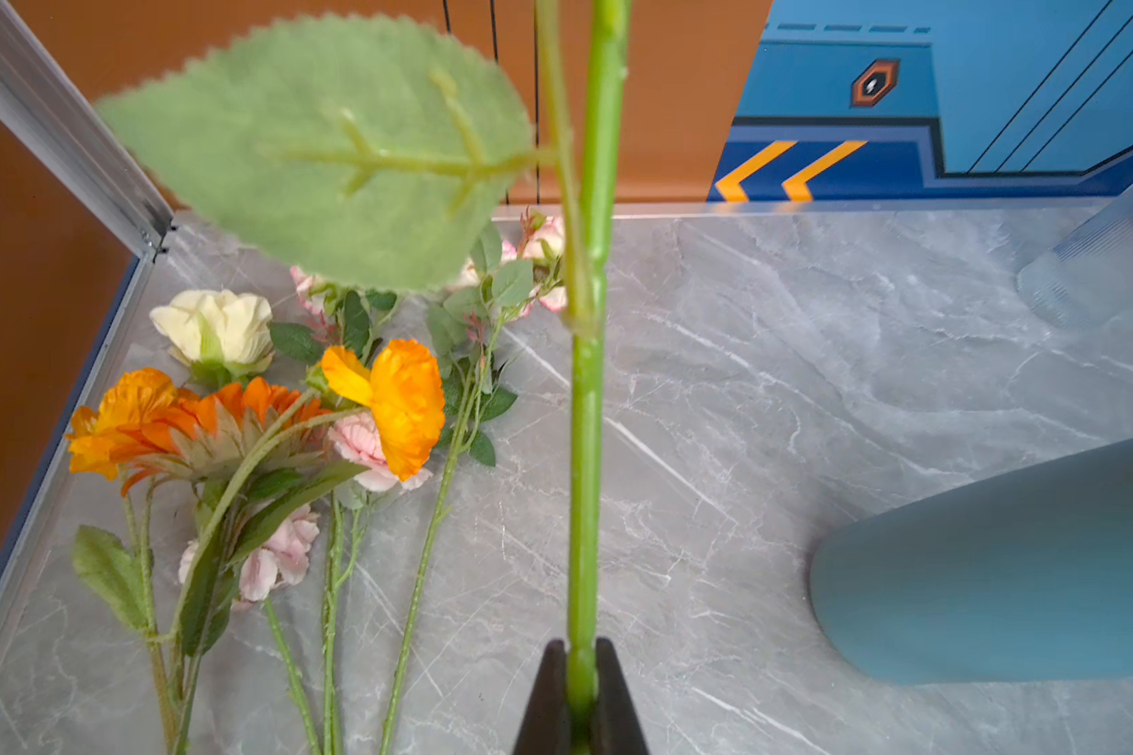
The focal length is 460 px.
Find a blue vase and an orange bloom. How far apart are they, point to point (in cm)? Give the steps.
Blue vase: at (1055, 571), depth ≈ 18.0 cm
Orange bloom: at (398, 389), depth ≈ 22.3 cm
Difference across the image ≈ 28.3 cm
Depth difference = 22.3 − 18.0 = 4.3 cm
Total distance = √(difference across the image² + depth difference²) = √(28.3² + 4.3²) = 28.6 cm
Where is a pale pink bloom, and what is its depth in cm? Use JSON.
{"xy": [357, 443], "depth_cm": 31.1}
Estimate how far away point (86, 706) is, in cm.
28.2
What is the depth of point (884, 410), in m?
0.417
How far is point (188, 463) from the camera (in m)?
0.254
